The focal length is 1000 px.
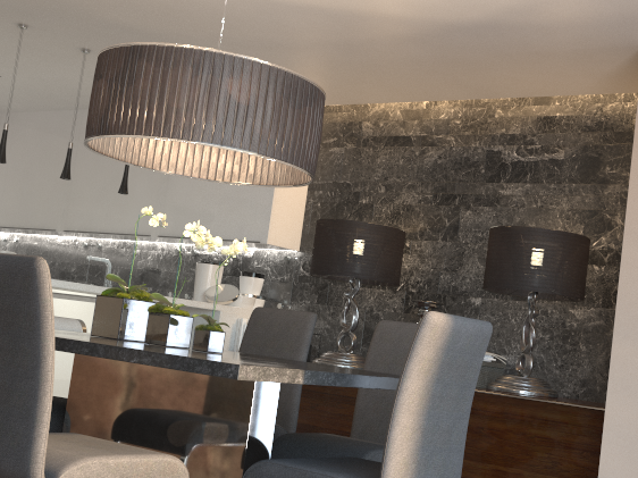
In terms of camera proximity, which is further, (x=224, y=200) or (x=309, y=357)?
(x=224, y=200)

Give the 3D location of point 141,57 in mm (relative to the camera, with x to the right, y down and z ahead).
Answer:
(-560, -579, 3280)

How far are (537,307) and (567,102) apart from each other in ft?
4.25

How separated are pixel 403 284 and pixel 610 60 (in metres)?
2.20

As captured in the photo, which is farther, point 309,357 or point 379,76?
point 309,357

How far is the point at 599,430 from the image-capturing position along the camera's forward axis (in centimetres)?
494

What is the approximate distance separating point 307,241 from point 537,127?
1.94m

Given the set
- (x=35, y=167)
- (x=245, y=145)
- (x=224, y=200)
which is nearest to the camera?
(x=245, y=145)

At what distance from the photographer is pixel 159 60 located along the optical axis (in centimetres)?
325

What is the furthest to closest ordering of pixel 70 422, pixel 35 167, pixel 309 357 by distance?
pixel 35 167 > pixel 309 357 > pixel 70 422

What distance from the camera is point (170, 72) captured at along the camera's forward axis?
3243mm

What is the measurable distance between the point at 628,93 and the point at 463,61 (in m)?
1.10

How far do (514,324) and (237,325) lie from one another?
190cm

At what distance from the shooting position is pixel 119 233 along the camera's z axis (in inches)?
317

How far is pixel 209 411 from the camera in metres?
3.28

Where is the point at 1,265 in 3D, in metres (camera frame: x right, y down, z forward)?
(-0.78, 0.07, 2.56)

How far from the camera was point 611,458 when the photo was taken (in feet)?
15.2

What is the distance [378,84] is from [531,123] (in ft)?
3.30

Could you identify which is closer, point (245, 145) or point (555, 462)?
point (245, 145)

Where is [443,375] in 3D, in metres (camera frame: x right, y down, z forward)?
(0.35, 0.38, 2.78)

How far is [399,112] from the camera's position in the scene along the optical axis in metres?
6.96

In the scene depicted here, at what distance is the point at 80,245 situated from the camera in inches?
348

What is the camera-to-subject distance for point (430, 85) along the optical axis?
20.4 ft
